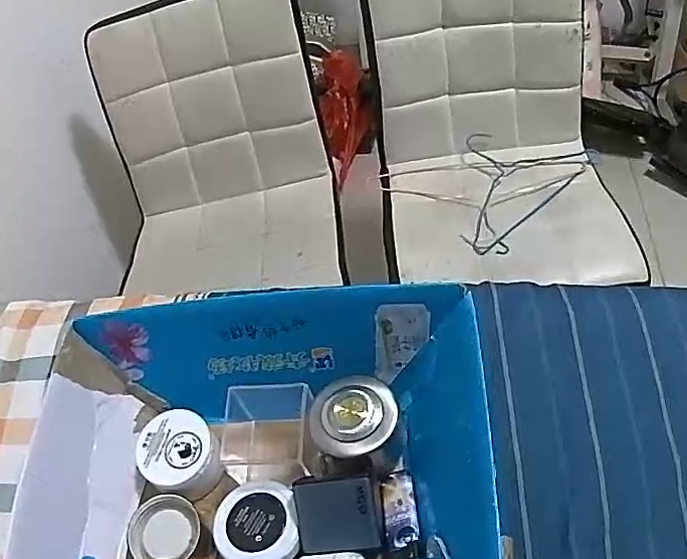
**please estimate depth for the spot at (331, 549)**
approximately 407 mm

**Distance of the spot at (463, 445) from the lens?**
approximately 381 mm

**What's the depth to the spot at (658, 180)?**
approximately 1706 mm

